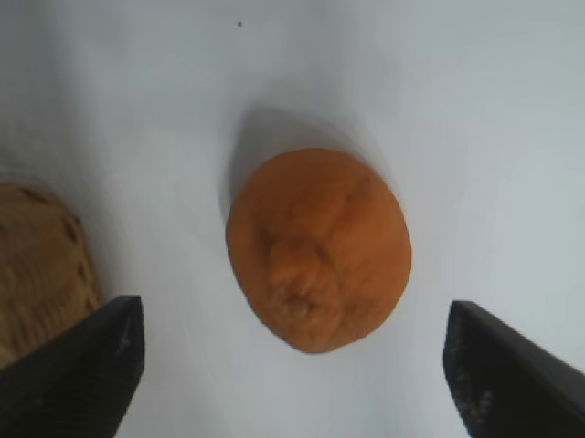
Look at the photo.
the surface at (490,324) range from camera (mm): 104
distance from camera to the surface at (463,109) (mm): 196
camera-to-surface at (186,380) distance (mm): 265
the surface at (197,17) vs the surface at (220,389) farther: surface at (220,389)
